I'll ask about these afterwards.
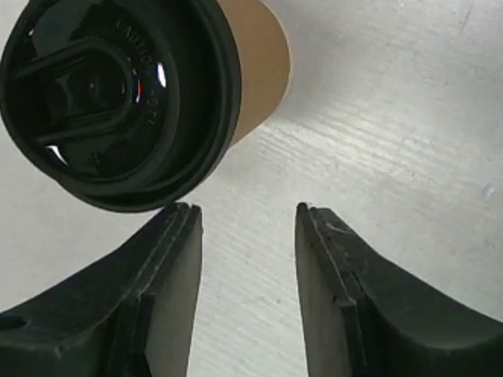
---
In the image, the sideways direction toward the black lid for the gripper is left.
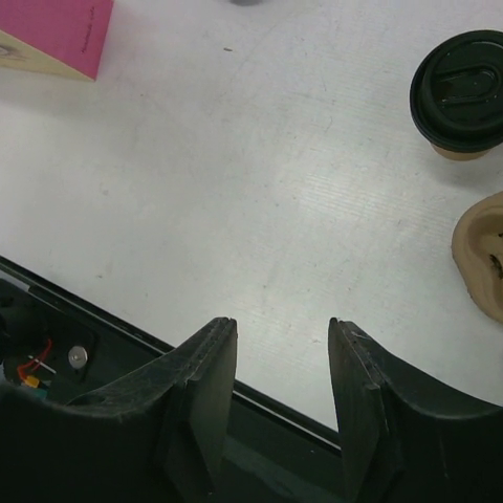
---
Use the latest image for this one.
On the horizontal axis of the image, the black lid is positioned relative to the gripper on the right.
